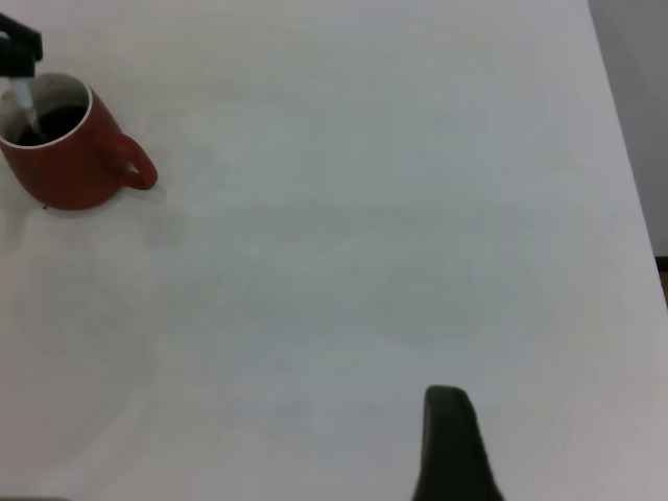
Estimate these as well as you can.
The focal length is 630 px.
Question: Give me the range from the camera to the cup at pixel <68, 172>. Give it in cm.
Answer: About 50.9 centimeters.

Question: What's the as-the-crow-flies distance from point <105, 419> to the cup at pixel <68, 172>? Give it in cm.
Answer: About 19.5 centimeters.

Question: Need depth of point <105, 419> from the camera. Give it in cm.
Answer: About 46.4 centimeters.

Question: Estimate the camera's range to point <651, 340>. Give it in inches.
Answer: About 19.6 inches.

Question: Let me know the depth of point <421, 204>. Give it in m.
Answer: About 0.555 meters.

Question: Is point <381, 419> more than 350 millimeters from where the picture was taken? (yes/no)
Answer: Yes.

